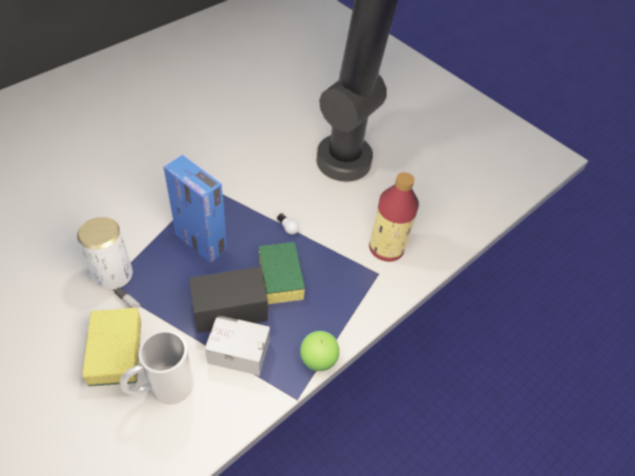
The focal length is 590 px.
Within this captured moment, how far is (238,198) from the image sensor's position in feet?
3.793

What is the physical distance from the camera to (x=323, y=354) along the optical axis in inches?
35.55

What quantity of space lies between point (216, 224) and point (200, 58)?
0.603m

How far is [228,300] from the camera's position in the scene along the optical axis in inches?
36.77

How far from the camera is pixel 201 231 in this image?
0.998 m

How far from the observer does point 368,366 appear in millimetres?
1690

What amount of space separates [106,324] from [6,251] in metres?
0.271

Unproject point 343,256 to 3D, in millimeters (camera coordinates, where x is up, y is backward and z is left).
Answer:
(-34, -1087, -48)

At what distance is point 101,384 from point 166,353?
0.362 feet

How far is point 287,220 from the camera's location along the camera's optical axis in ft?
3.606

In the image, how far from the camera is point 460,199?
1.198 m

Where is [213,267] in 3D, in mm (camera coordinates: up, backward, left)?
(-52, -1051, 184)

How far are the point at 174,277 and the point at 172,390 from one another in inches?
9.33

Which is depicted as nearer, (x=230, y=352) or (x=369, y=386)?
(x=230, y=352)

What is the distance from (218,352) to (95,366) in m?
0.183

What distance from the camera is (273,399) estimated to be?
0.909m

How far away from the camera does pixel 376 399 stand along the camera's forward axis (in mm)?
1631

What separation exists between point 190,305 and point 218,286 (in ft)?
0.271

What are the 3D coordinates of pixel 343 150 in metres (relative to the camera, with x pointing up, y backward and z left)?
(0.172, -1.166, -0.051)
